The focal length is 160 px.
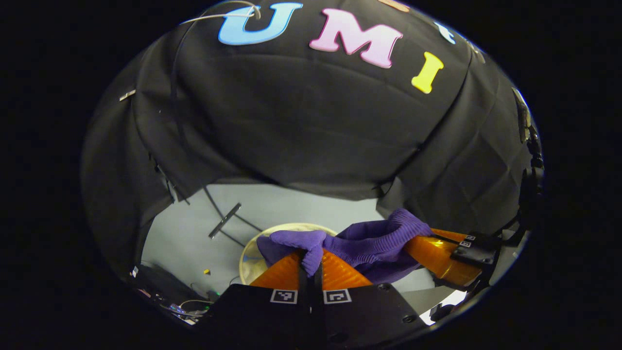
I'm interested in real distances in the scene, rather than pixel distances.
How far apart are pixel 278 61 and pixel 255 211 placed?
0.936 metres

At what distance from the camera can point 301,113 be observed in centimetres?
60.9

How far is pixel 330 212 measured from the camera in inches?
41.06

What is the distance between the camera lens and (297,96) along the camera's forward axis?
544 mm

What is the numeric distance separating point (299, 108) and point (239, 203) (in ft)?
2.460

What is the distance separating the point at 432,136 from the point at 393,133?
1.212 ft

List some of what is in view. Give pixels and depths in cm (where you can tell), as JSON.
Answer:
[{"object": "short grey metal bar", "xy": [224, 220], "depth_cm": 80.4}, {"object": "round cream-rimmed laundry hamper", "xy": [252, 247]}, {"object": "pale grey floor", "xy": [311, 203], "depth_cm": 106.1}]

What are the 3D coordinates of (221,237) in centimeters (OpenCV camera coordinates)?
(-51.9, 40.9, 73.4)

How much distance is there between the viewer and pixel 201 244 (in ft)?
2.128

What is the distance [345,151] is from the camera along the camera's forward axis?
798 mm

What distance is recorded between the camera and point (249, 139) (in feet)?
2.314

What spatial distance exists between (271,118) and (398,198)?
0.984 metres

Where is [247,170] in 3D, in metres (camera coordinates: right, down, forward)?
(-0.390, -0.037, 0.902)

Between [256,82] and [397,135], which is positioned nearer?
[256,82]

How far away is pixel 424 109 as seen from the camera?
57.6cm

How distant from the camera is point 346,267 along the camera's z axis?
102mm

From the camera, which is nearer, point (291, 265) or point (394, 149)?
point (291, 265)

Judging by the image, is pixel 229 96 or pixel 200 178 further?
pixel 200 178
